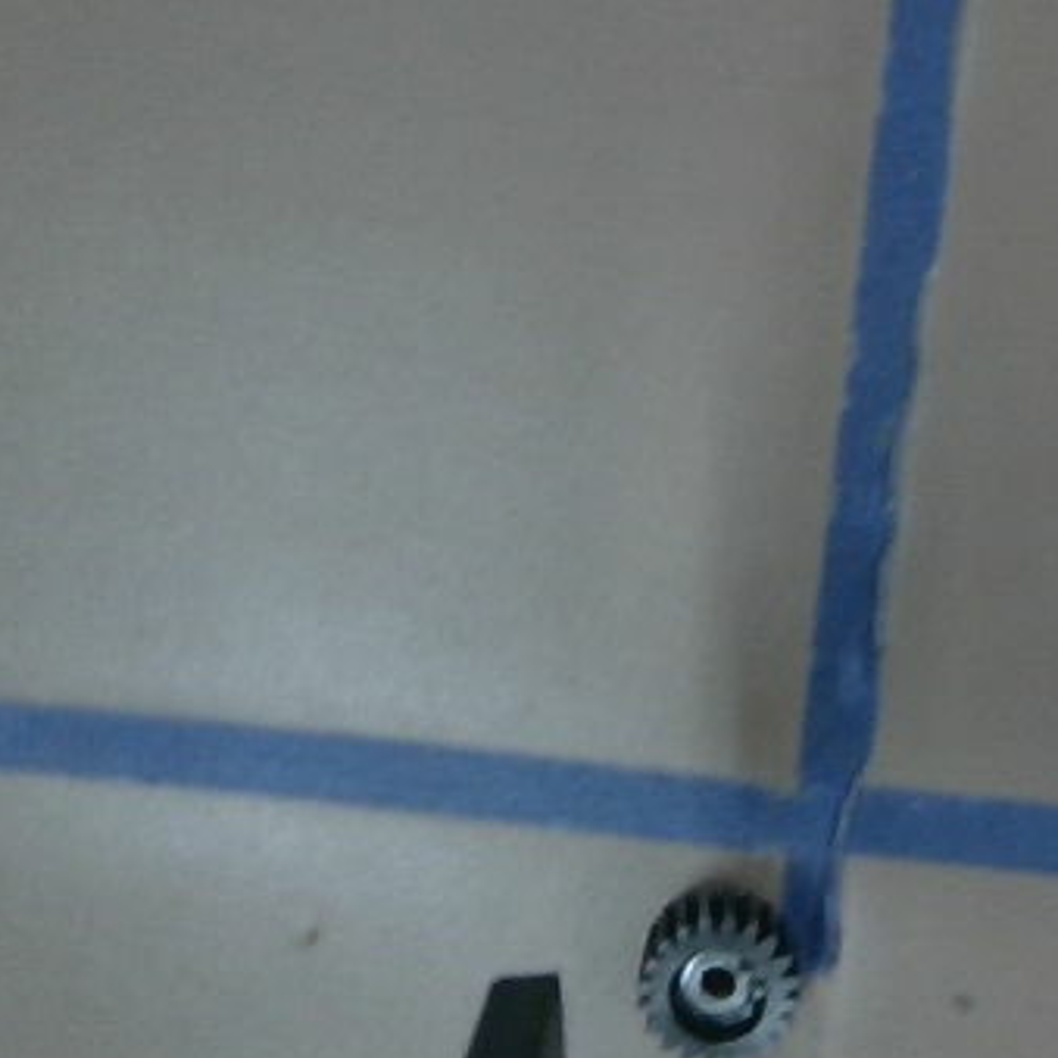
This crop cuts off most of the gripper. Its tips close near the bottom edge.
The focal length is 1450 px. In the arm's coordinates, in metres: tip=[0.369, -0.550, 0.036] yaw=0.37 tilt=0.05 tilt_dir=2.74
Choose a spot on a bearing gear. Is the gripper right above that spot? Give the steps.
Bearing gear: at (722, 972)
Spot straight below the gripper: (821, 914)
Gap right in the picture: about -0.013 m
Gap up in the picture: about -0.007 m
Picture right, in the arm's axes = (cos(yaw), sin(yaw)) = (cos(0.37), sin(0.37)) = (0.932, 0.362)
Picture up, in the arm's axes = (-sin(yaw), cos(yaw)) = (-0.362, 0.932)
Move = gap right * picture right + gap up * picture up = -0.013 * (0.932, 0.362) + (-0.007) * (-0.362, 0.932) = (-0.010, -0.011) m
Goal = tip + move = (0.369, -0.550) + (-0.010, -0.011) = (0.359, -0.561) m
Distance to move = sqrt((-0.010)^2 + (-0.011)^2) = 0.015 m
Lined up (within 0.02 m)? 0.015 < 0.02, so yes
